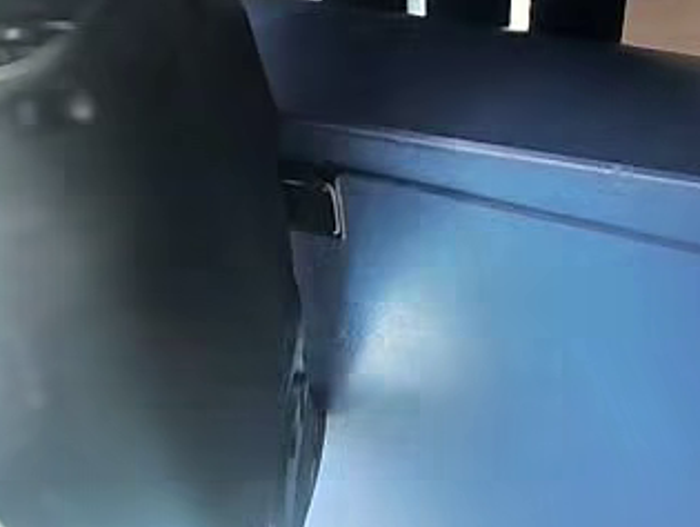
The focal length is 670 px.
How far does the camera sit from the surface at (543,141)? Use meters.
Depth: 0.062 meters.
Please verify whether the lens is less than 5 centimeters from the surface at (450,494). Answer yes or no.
No.
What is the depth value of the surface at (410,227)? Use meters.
Estimated at 0.071 meters.
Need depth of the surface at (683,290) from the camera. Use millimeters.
Maybe 66 millimeters.
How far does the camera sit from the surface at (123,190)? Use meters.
0.049 meters from the camera.
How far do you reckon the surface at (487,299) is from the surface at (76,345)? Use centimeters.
Estimated: 3.9 centimeters.
